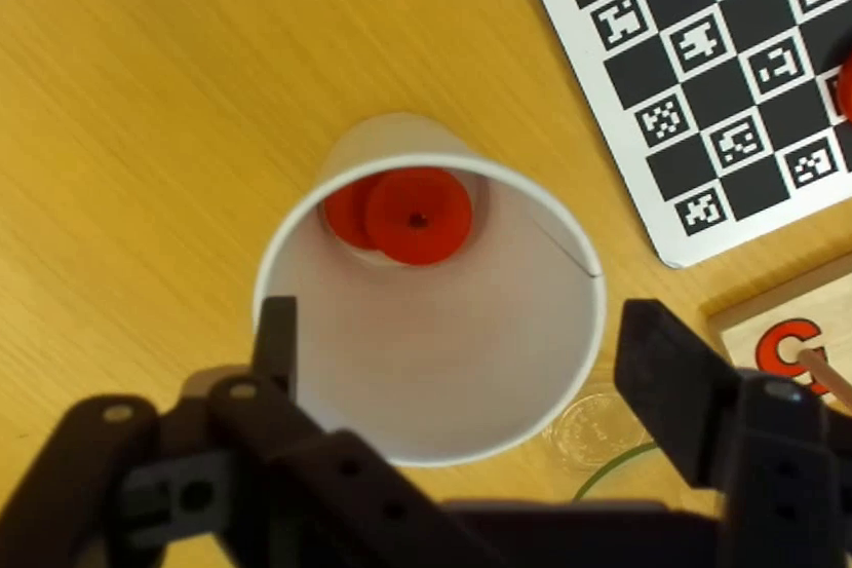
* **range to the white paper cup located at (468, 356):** 23.1 cm
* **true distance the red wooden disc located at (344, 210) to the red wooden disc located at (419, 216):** 2.6 cm
